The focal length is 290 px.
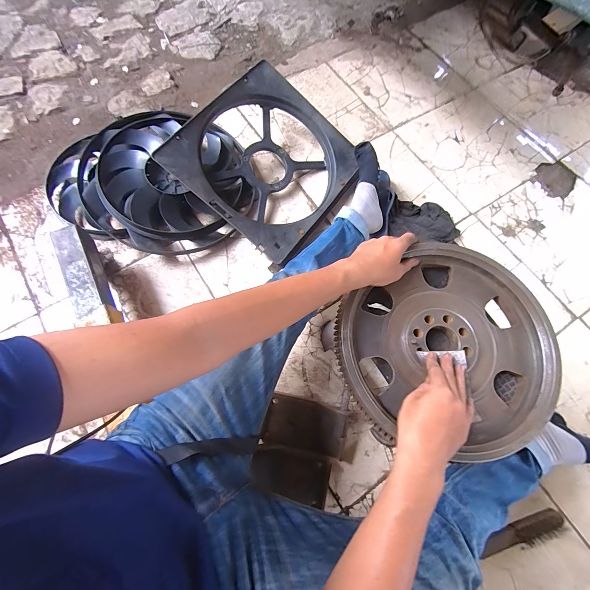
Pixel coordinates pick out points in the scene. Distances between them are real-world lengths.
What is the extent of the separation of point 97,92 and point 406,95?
3.579ft

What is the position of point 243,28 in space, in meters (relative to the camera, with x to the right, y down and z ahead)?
(-0.211, -1.091, 1.188)

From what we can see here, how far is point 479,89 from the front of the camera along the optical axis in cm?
108.4

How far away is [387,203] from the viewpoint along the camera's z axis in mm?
851

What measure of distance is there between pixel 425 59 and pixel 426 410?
134.6cm

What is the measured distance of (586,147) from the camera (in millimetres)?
992

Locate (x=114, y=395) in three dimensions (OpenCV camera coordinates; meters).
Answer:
(-0.144, 0.081, 0.233)

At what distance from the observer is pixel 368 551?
0.920 ft

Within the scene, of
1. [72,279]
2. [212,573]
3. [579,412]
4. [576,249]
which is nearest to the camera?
[212,573]

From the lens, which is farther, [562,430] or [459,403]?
[562,430]

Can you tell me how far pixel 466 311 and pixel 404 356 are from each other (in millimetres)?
129

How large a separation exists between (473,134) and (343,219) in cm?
65.8

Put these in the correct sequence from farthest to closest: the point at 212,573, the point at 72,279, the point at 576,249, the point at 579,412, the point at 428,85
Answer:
the point at 428,85 > the point at 576,249 > the point at 579,412 > the point at 72,279 > the point at 212,573

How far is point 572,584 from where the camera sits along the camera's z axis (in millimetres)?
603

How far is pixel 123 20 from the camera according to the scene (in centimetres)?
114.1

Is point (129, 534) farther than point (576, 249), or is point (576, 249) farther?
point (576, 249)

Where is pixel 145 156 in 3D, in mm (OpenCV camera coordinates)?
(-419, -387, 812)

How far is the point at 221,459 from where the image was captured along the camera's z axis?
44.2cm

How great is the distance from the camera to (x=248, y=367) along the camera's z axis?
0.513m

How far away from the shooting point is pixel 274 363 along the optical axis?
1.789 feet

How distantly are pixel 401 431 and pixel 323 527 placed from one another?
0.248 m

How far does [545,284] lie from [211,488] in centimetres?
99.1

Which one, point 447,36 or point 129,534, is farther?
point 447,36
